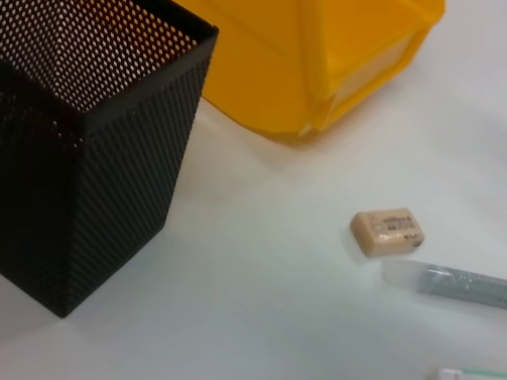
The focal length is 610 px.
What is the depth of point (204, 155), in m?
0.340
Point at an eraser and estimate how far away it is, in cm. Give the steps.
Position in the image: (384, 233)
Endpoints: (354, 235), (422, 229)
Size in pixels = sqrt((422 - 354)^2 + (235 - 229)^2) = 68 px
Physical size: about 3.4 cm
Distance from the camera = focal length * physical size / size in pixels = 610 * 3.4 / 68 = 30.5 cm
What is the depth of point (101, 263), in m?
0.253
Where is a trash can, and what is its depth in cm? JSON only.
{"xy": [59, 102], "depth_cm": 17.5}
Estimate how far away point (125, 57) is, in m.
0.245
